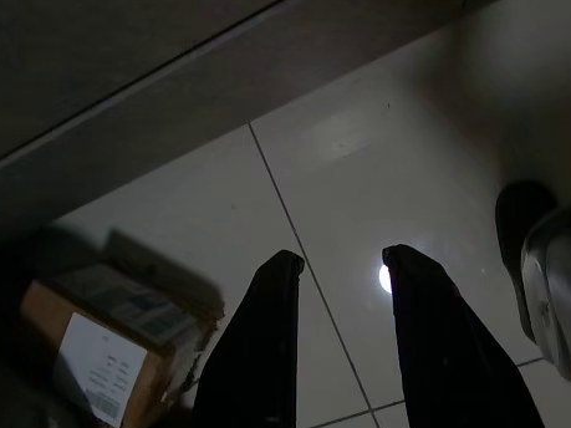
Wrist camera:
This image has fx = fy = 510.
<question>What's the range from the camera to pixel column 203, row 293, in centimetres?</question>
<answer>75.8 centimetres</answer>
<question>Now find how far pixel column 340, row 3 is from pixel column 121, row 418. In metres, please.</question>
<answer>0.505 metres</answer>
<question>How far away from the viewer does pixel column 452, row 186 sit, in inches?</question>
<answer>25.2 inches</answer>
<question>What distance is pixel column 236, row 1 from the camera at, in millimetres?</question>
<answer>294 millimetres</answer>
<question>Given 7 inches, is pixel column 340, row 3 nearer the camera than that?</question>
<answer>No</answer>
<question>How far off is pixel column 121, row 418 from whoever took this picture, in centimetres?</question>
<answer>58.9 centimetres</answer>
